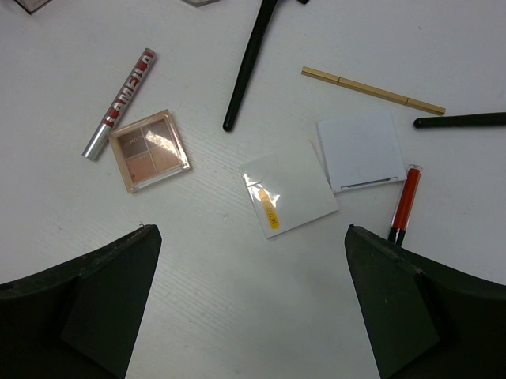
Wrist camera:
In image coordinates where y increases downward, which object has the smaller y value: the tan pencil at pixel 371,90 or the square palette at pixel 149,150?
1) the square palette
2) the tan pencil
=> 2)
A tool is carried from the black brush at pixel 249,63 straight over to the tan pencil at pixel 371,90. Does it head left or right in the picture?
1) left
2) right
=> 2)
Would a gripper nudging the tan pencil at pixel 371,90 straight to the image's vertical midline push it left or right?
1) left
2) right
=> 1)
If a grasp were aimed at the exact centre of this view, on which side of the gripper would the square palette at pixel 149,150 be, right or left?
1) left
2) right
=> 1)
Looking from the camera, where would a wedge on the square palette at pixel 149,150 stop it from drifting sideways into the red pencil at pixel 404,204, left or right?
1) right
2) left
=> 1)
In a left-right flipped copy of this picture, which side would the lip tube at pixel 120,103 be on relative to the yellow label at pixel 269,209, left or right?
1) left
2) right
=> 2)
